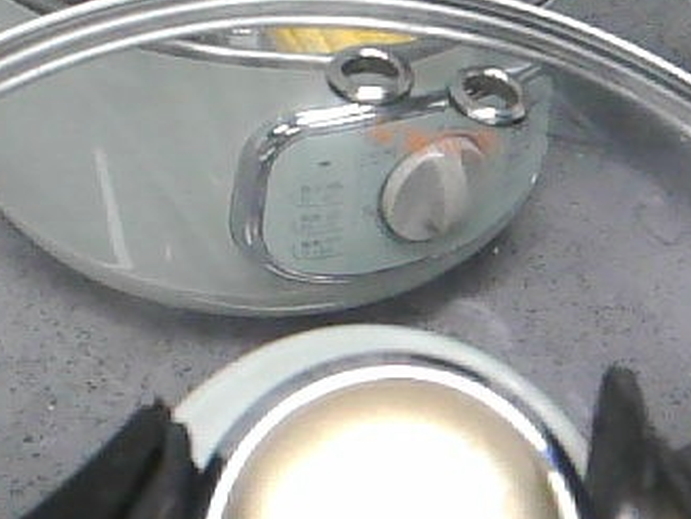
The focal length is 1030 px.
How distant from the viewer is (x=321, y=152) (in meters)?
0.318

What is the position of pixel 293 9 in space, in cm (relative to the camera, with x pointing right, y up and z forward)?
(-1.0, 4.9, 20.5)

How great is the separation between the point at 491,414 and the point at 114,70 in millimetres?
228

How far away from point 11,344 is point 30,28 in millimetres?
227

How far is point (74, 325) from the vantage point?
400mm

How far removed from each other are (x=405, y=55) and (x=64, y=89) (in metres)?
0.105

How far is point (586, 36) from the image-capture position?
0.676ft

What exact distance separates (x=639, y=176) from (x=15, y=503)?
0.302m

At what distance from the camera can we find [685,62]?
54.2cm

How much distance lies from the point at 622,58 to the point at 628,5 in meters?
0.394

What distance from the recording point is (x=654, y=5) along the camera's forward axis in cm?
57.6

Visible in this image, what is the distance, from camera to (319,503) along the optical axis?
0.105 m

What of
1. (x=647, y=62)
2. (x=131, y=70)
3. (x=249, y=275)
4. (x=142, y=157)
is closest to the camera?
(x=647, y=62)

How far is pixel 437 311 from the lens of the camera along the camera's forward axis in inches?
16.43

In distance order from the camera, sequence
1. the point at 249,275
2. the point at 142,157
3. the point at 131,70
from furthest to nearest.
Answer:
the point at 249,275
the point at 142,157
the point at 131,70

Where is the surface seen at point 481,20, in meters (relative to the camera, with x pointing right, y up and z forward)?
(0.028, 0.049, 0.209)

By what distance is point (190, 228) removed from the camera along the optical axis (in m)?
0.347

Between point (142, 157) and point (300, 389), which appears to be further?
point (142, 157)

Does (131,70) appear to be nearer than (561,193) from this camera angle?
Yes

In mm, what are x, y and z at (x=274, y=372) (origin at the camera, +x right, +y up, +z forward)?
(-8, -13, 124)

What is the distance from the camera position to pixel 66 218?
1.188ft

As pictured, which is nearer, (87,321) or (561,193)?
(87,321)
